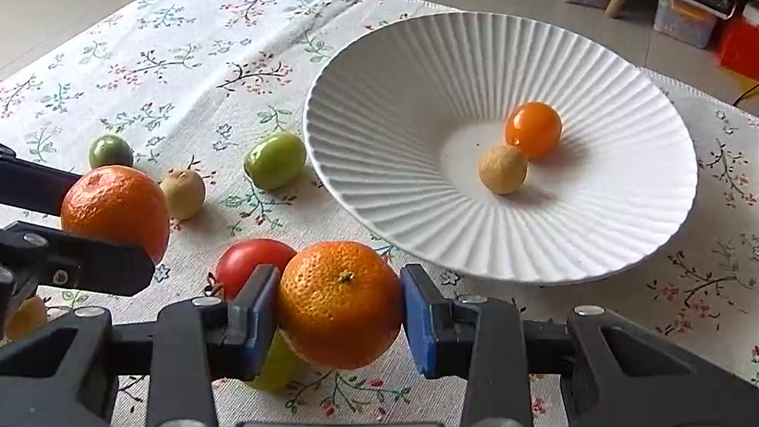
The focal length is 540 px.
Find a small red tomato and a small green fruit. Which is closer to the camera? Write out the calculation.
Small red tomato: pixel (228, 273), depth ≈ 21.5 cm
Small green fruit: pixel (276, 159), depth ≈ 27.9 cm
Compare the depths: 21.5 < 27.9
Answer: small red tomato
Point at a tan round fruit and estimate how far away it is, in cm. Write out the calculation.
Pixel: (500, 166)
Endpoints: (502, 146), (502, 194)
Apparent size = 194 − 146 = 48 px
Actual size ≈ 2.5 cm
Depth = focal length × actual size / apparent size = 540 × 2.5 / 48 = 28.1 cm
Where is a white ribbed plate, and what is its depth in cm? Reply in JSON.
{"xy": [404, 110], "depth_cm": 30.2}
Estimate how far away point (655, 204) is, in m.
0.224
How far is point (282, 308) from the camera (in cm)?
12.6
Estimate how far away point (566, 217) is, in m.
0.243
